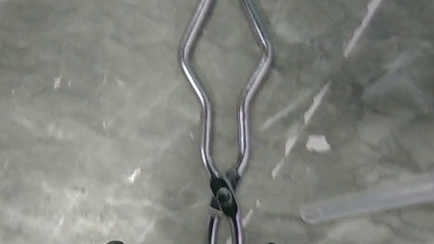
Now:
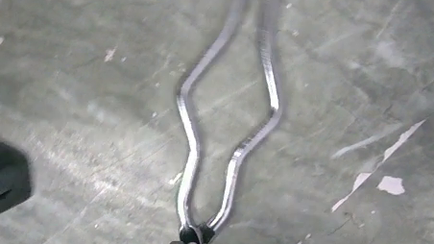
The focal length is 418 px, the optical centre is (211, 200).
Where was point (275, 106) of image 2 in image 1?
[202, 96]
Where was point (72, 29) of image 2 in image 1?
[22, 67]
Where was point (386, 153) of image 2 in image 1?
[305, 116]
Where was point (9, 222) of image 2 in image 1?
[0, 243]
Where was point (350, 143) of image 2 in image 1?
[273, 114]
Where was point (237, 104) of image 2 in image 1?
[171, 101]
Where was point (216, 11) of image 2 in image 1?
[136, 28]
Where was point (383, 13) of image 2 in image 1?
[273, 1]
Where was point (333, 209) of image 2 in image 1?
[273, 175]
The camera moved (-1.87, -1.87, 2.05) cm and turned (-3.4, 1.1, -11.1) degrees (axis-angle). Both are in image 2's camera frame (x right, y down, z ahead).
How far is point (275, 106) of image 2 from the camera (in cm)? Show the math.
In image 1: (202, 96)
Lens distortion: small
With the camera's turn undone = (202, 96) rotated by (3.4, -1.1, 11.1) degrees = (217, 69)
Disparity in x = 217 - 275 = -58 px
Pixels from centre = 217 - 211 = 6 px
Depth = (focal length × move right - pixels from centre × move ahead) / disparity = (418 × (-1.87) - 6 × 2.05) / (-58) = (-781.66 - 12.3) / (-58) = -793.96 / (-58) = 13.7 cm
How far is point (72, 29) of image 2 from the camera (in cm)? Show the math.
In image 1: (22, 67)
Lens distortion: small
With the camera's turn undone = (22, 67) rotated by (3.4, -1.1, 11.1) degrees = (40, 2)
Disparity in x = 40 - 72 = -32 px
Pixels from centre = 40 - 211 = -171 px
Depth = (focal length × move right - pixels from centre × move ahead) / disparity = (418 × (-1.87) - (-171) × 2.05) / (-32) = (-781.66 - (-350.55)) / (-32) = -431.11 / (-32) = 13.5 cm
